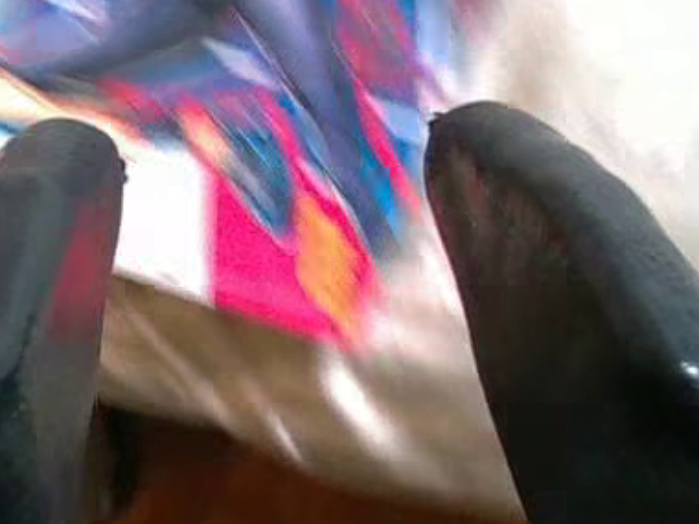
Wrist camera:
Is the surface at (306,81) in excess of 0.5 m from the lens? nope
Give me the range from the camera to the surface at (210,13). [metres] 0.220 m
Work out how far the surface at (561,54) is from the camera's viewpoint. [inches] 10.2 in
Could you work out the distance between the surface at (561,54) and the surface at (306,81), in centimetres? 9.2 cm
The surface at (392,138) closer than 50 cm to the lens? yep
